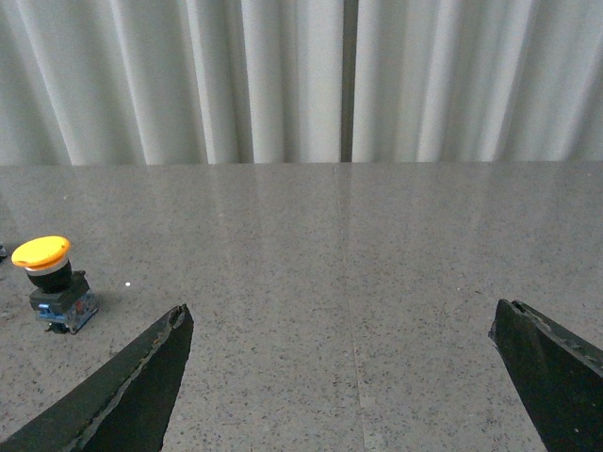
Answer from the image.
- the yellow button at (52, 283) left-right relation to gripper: left
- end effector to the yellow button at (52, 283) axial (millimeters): 158
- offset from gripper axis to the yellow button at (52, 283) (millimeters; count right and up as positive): -207, -115
